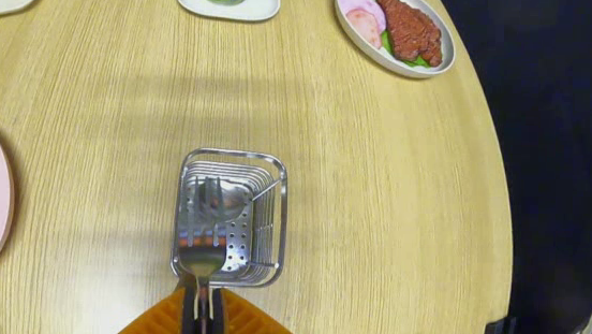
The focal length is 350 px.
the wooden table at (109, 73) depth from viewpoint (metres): 0.320
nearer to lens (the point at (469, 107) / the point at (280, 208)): point at (280, 208)
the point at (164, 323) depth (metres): 0.106
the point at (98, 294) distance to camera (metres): 0.248
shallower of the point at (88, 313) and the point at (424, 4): point at (88, 313)
